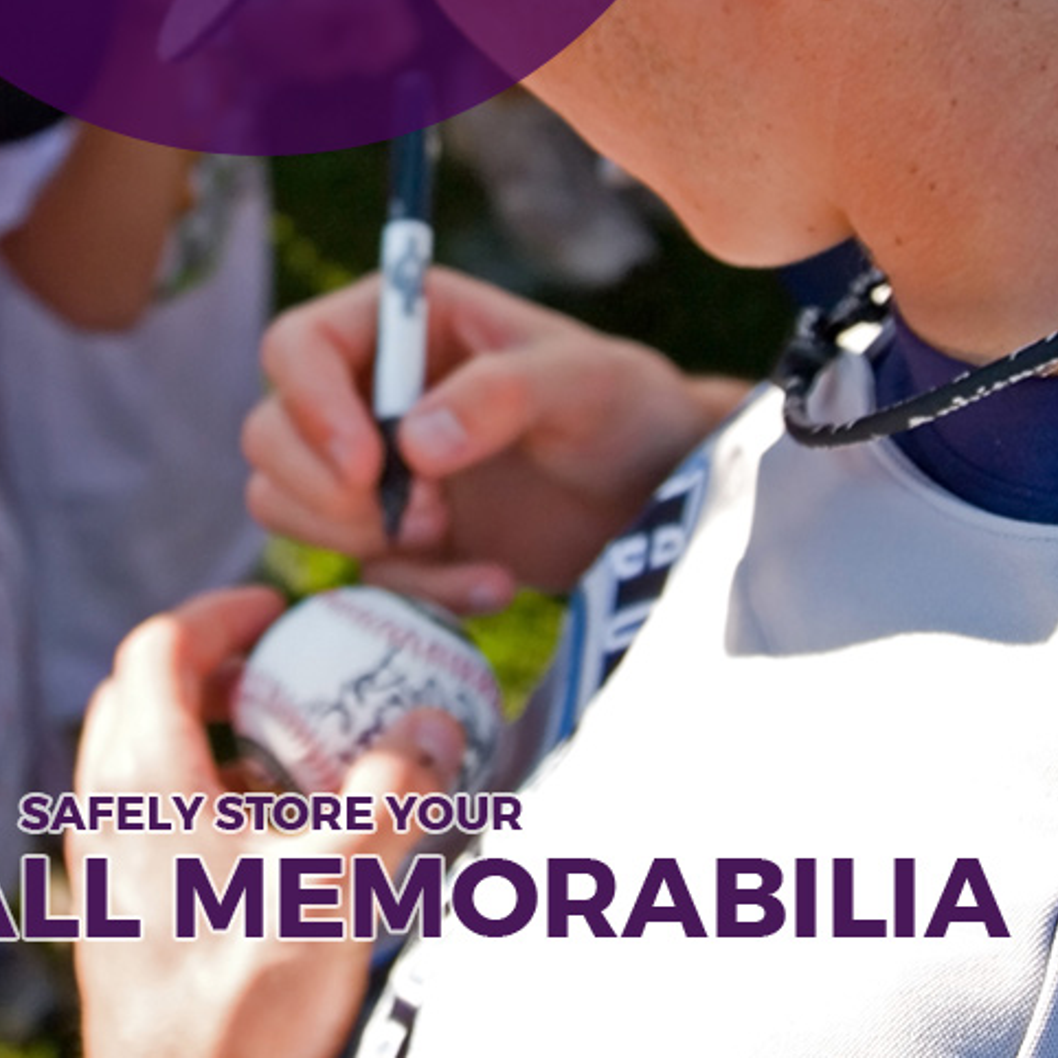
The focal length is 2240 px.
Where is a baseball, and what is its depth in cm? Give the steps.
Position in the image: (358, 688)
Opposite edges: (235, 707), (490, 666)
Apparent size = √((490 − 235)² + (707 − 666)²) = 258 px
True size ≈ 7.6 cm
Depth = focal length × true size ÷ apparent size = 2240 × 7.6 ÷ 258 = 66.0 cm
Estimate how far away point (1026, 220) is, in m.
0.51
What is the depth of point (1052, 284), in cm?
51.1
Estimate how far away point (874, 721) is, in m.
0.50
